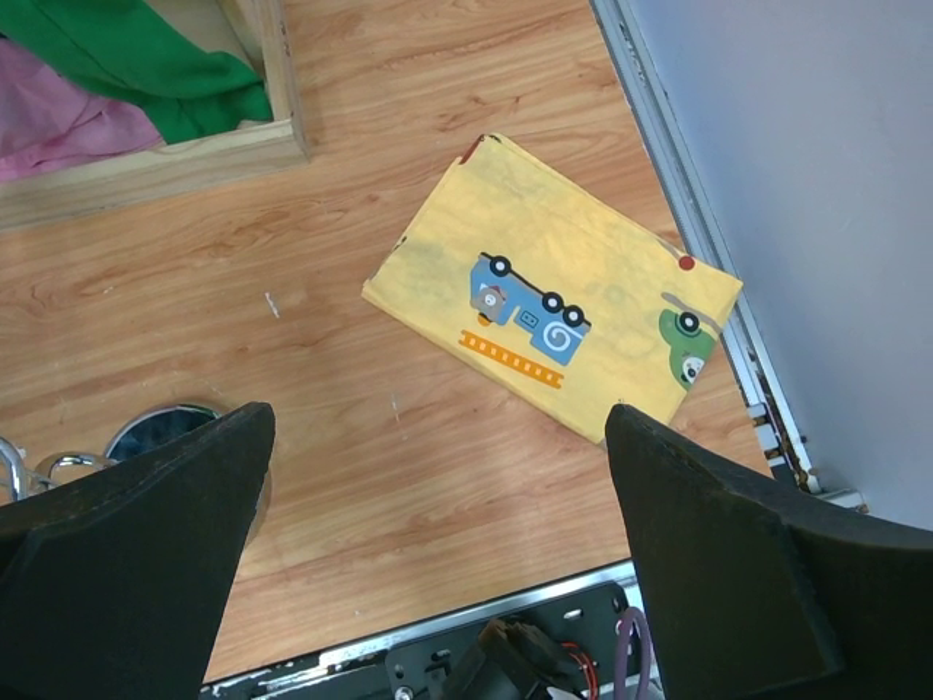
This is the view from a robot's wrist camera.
Does the yellow cloth at 506,234 lie on the left-hand or right-hand side of the gripper? The yellow cloth at 506,234? right.
Estimate how much forward motion is left before the fingertips draw level with the yellow cloth at 506,234. (in metres) No need to be exact. 0.33 metres ahead.
